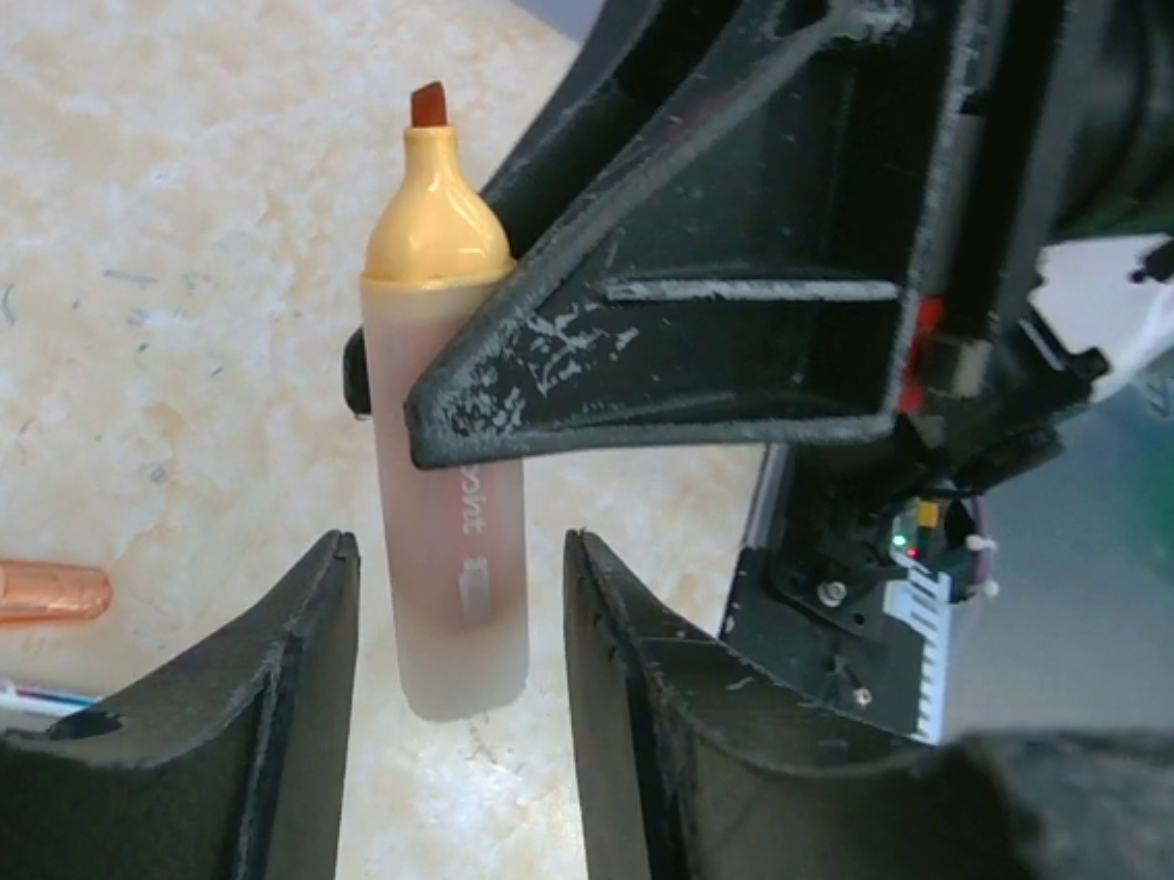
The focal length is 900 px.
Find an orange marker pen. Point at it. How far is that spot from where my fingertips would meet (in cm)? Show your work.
Where the fingertips would meet: pixel (461, 556), depth ≈ 14.9 cm
Orange marker pen: pixel (437, 268), depth ≈ 12.3 cm
Ahead = object depth - fingertip depth = 12.3 - 14.9 = -2.6 cm
Right of the fingertips ≈ -0.3 cm
Down from the fingertips ≈ -4.3 cm
Total distance = √(ahead² + right² + down²) = √((-2.6)² + (-0.3)² + (-4.3)²) = 5.0 cm
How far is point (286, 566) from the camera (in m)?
0.378
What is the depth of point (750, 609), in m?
0.452
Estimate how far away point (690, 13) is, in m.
0.145
